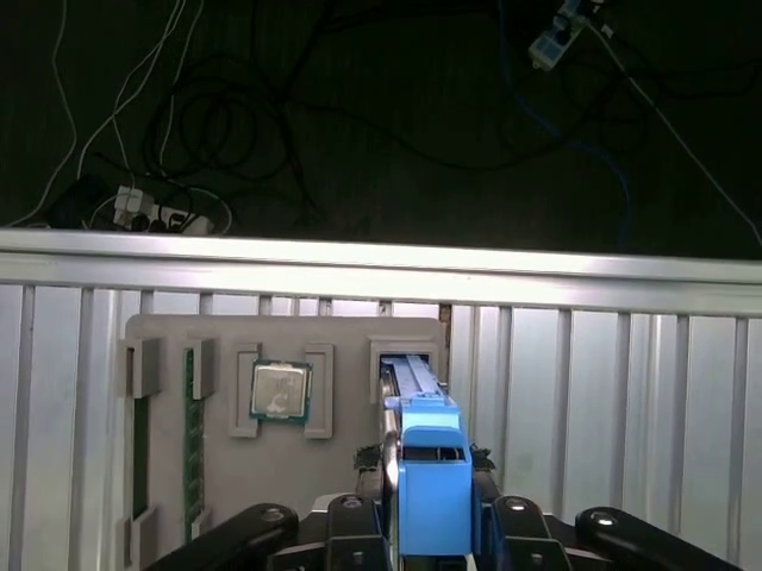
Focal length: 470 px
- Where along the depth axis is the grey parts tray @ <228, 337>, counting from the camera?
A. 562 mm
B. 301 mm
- B
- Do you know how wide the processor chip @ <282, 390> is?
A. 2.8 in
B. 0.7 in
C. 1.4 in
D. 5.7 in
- C
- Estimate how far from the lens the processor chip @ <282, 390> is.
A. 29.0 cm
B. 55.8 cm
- A
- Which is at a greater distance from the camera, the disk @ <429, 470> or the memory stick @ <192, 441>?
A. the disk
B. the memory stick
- B
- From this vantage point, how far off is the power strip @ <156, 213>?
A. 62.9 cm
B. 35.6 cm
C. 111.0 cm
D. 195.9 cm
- C
